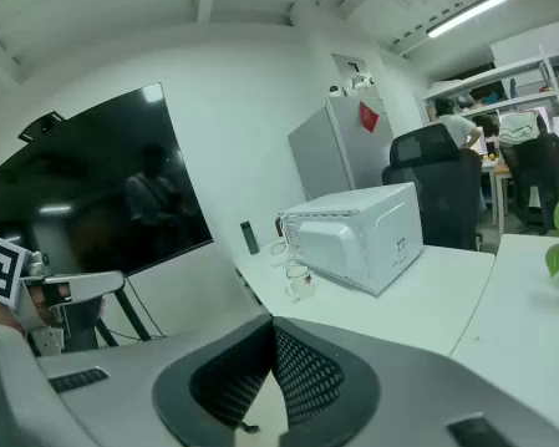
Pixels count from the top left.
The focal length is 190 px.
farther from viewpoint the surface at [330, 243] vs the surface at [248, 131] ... the surface at [248, 131]
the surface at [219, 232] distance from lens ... 47.6 inches
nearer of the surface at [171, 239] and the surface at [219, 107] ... the surface at [171, 239]
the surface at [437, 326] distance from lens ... 11.8 inches
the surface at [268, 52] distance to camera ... 50.2 inches
